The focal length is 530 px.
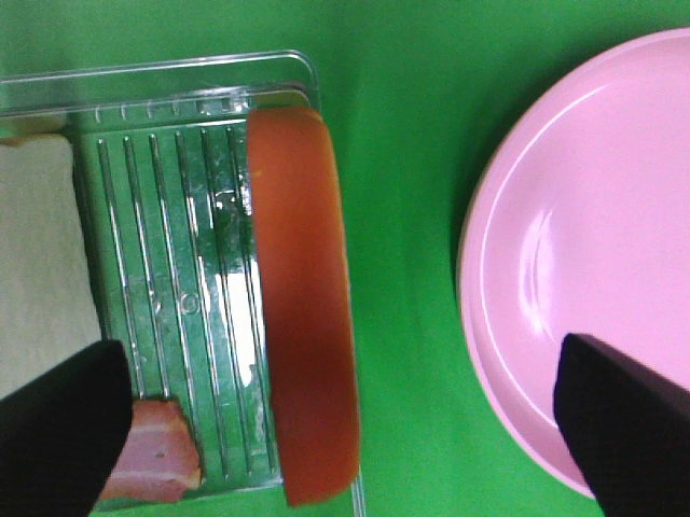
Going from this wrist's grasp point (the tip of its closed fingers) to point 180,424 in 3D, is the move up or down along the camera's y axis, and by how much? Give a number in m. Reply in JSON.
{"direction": "down", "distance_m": 0.055}

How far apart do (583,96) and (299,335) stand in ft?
0.604

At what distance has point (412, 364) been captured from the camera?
0.253 meters

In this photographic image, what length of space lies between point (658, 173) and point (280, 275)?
0.211 metres

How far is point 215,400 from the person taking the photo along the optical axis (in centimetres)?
24.7

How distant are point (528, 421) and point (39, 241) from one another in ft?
0.696

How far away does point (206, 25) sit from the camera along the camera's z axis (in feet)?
0.748

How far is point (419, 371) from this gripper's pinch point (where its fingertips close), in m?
0.142

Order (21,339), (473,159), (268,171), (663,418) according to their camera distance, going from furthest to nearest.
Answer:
(473,159), (21,339), (268,171), (663,418)

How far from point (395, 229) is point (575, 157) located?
0.276ft

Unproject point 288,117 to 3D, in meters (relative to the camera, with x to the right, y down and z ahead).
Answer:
(-0.012, -0.025, 0.115)

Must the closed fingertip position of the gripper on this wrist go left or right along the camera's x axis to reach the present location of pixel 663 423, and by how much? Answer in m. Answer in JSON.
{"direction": "right", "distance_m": 0.051}

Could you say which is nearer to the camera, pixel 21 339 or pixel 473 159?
pixel 21 339

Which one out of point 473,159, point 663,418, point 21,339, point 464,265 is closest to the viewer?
point 663,418

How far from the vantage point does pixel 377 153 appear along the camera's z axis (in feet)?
0.786

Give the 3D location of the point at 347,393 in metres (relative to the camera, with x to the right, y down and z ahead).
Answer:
(0.001, 0.033, 0.111)

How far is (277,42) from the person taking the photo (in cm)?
23.1

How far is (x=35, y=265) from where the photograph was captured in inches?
7.47

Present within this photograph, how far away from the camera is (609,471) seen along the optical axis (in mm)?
101

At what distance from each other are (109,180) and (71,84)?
0.042 metres

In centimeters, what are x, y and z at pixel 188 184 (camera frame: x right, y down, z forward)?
(-6.8, -2.2, 23.4)

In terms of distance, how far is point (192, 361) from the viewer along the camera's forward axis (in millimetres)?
244

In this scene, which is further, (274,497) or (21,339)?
(274,497)

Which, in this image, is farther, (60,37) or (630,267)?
(630,267)

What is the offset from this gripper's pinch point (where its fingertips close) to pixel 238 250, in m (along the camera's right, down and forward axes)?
(-0.047, -0.025, 0.119)

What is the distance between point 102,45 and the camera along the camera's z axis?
225mm

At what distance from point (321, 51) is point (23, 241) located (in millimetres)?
139
